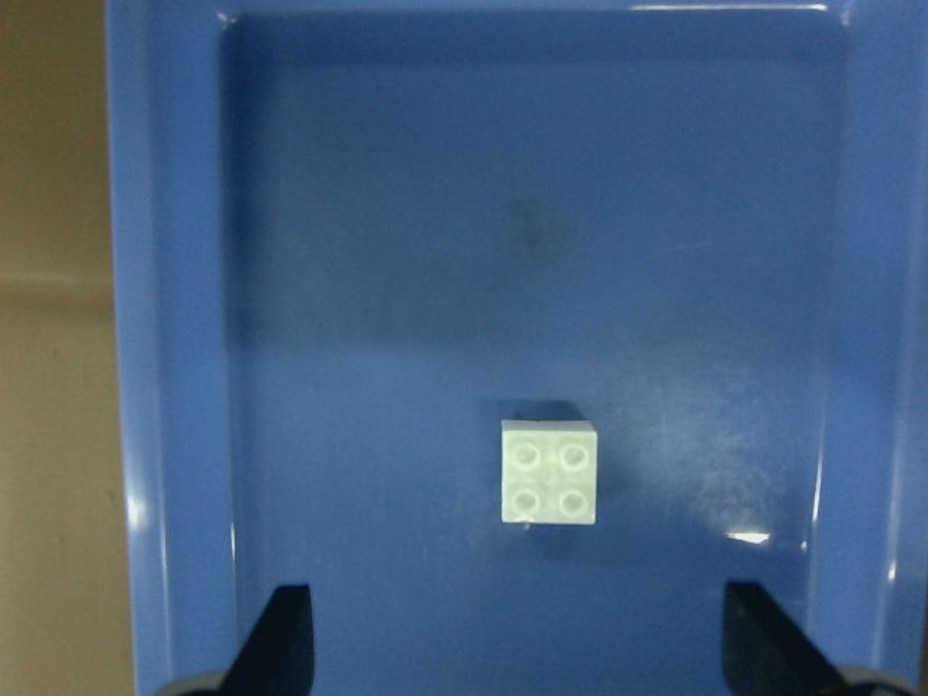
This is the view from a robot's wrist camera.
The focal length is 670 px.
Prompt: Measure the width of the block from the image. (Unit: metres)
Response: Around 0.033 m.

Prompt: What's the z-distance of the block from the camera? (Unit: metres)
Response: Around 0.240 m.

